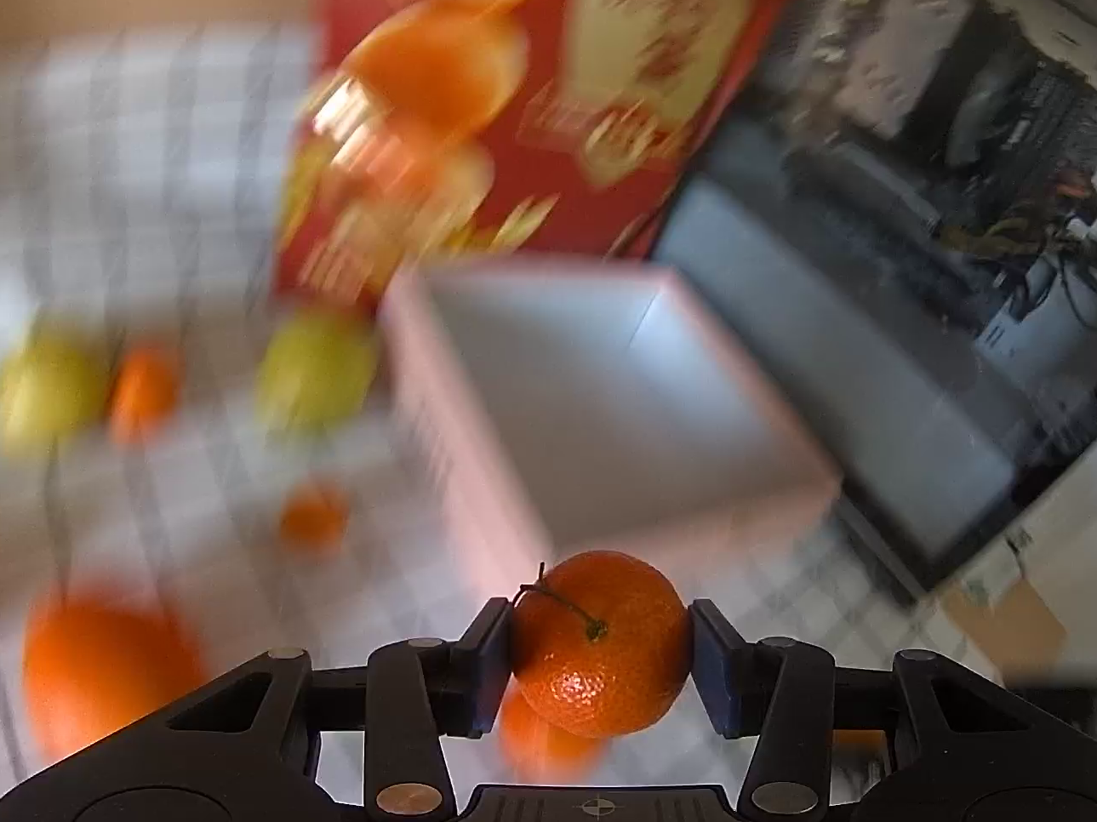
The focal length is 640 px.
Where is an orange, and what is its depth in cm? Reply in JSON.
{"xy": [601, 653], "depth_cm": 12.2}
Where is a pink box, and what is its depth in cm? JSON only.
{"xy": [577, 400], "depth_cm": 39.9}
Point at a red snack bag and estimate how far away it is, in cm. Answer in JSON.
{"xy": [553, 50], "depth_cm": 27.9}
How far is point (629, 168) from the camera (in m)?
0.354
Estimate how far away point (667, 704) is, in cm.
12.8
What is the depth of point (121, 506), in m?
0.235
